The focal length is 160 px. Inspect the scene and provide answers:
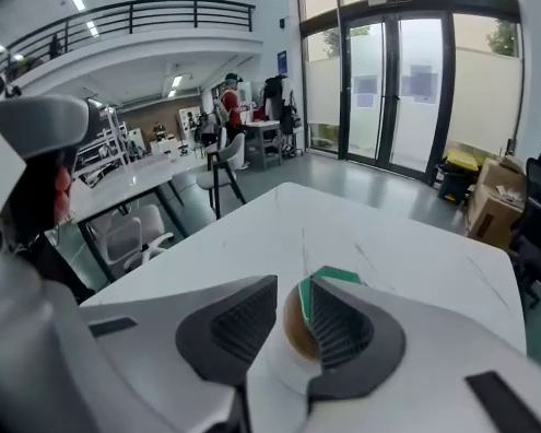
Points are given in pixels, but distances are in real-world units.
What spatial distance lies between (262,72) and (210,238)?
4.164m

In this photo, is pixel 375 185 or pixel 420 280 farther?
pixel 375 185

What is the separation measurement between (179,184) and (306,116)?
2.847m

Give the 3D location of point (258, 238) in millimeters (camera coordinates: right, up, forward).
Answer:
(-27, -50, 372)

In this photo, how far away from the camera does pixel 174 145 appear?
502.7 cm

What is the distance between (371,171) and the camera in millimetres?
2300

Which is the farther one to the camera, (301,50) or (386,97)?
(301,50)

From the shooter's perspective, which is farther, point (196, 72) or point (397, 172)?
point (196, 72)

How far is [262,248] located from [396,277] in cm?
26.0

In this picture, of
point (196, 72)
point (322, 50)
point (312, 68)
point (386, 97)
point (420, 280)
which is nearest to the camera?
point (420, 280)

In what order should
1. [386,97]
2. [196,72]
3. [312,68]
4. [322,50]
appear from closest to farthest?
1. [386,97]
2. [322,50]
3. [312,68]
4. [196,72]

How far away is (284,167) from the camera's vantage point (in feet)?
9.138

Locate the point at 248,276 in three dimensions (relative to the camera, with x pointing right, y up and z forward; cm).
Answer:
(-4.1, -10.8, 29.7)

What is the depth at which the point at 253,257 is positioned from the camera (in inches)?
13.00

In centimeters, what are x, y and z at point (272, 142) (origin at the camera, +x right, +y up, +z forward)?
(1.5, 127.1, 267.9)

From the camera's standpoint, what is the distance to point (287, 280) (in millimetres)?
277

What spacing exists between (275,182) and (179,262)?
2.129 metres

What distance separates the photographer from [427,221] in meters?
1.255

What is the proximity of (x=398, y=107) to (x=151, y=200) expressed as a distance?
4.029 meters

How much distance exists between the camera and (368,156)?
236.4 cm

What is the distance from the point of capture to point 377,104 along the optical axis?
1808 millimetres

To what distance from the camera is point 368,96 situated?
1851 mm

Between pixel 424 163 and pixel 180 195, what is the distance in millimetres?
3685
